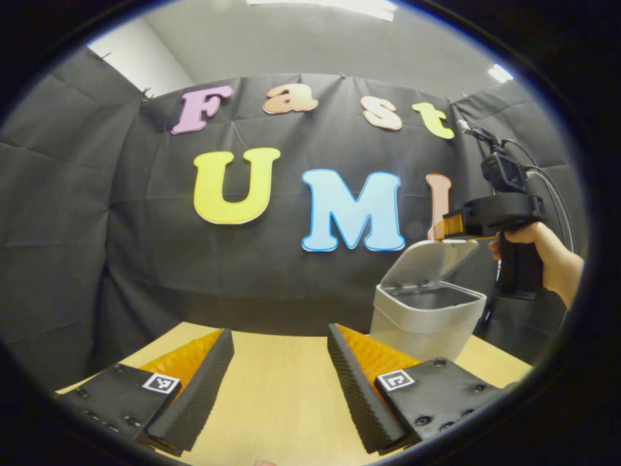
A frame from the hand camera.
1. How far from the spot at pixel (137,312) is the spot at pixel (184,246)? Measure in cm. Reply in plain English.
approx 49.4cm
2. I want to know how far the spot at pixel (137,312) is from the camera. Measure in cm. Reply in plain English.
The camera is 65.5cm from the spot at pixel (137,312).
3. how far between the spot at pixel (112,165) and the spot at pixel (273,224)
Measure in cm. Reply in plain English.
99.2cm
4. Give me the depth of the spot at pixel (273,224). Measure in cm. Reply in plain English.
72.2cm, roughly.
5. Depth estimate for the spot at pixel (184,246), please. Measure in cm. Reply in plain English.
Around 68.8cm.
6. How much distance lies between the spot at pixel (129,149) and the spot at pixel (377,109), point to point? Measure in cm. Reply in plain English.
Straight line: 131.1cm.
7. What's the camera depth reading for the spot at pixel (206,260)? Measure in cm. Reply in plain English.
Around 69.4cm.
